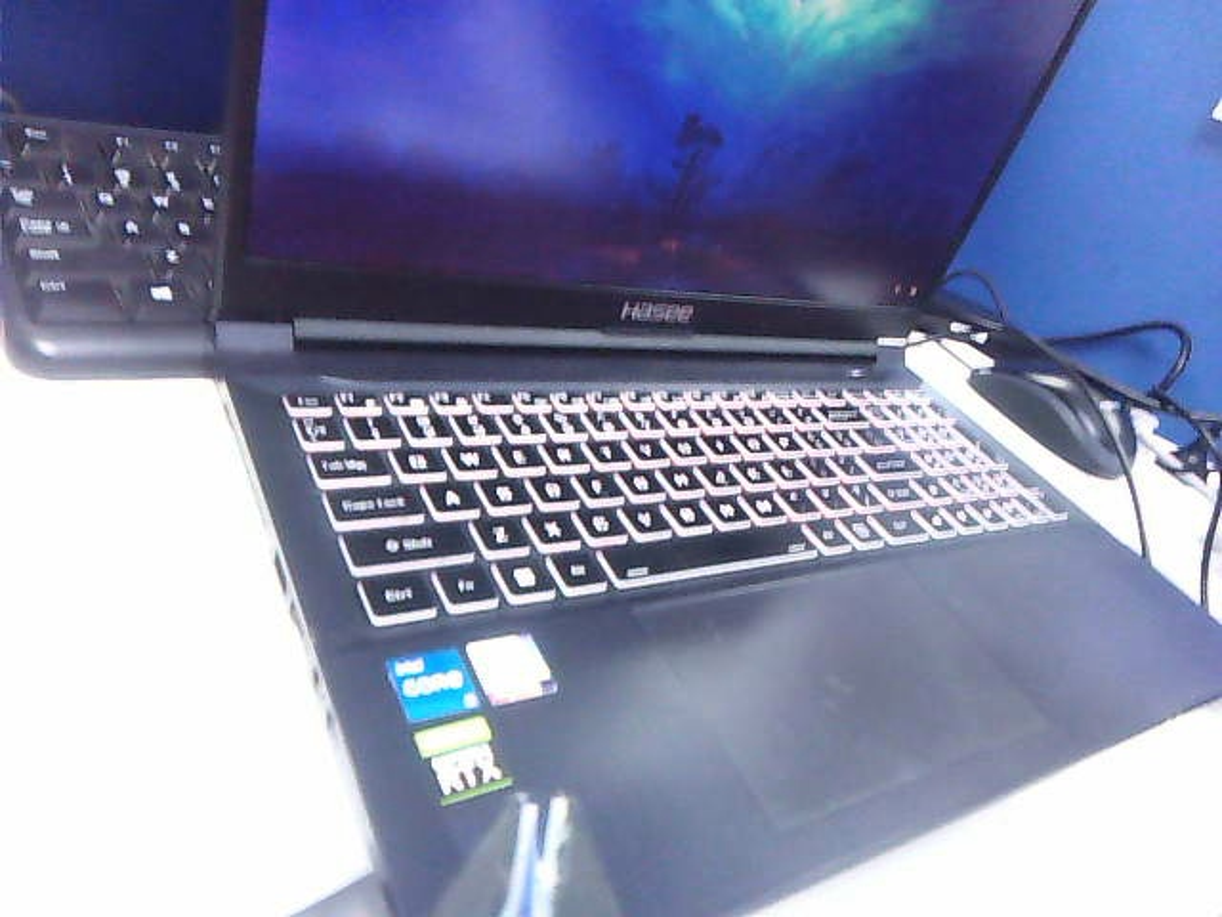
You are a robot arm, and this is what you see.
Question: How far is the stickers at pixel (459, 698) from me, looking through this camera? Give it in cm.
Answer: ~21.5cm

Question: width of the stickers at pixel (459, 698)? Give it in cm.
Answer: ~1.9cm

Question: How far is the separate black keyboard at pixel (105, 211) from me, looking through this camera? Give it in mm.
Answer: ~333mm

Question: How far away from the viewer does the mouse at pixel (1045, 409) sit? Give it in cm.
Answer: ~50.5cm

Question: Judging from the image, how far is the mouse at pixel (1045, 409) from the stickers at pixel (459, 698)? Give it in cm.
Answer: ~41.5cm

